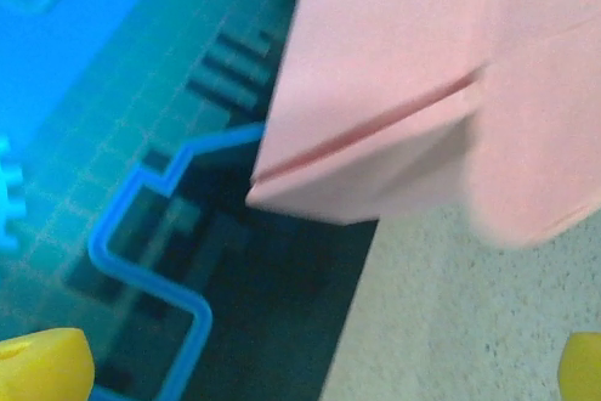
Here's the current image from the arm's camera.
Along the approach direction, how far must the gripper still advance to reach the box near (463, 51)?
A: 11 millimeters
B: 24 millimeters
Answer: B
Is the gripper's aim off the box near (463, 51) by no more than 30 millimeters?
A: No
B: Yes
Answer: A
